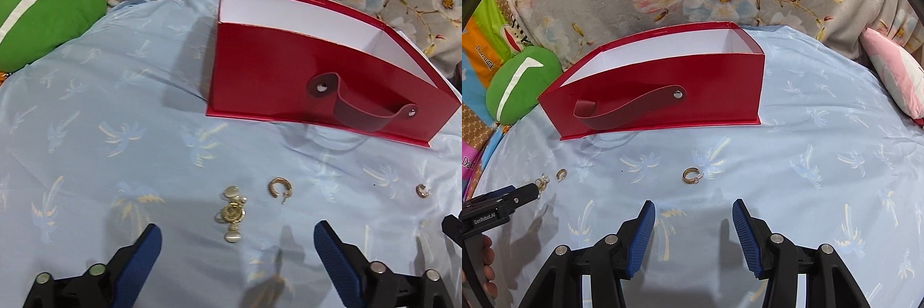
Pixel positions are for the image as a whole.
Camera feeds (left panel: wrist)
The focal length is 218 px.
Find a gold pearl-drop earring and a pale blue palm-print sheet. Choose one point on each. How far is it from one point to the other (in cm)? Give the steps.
Gold pearl-drop earring: at (231, 213), depth ≈ 14.8 cm
Pale blue palm-print sheet: at (77, 153), depth ≈ 16.3 cm
Offset across the image ≈ 15.0 cm
Depth offset = 16.3 − 14.8 = 1.5 cm
Total distance = √(offset across the image² + depth offset²) = √(15.0² + 1.5²) = 15.1 cm
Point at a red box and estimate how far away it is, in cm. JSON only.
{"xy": [292, 89], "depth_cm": 18.2}
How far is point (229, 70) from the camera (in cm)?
16.7
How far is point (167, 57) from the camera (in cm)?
26.1
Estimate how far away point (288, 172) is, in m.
0.18
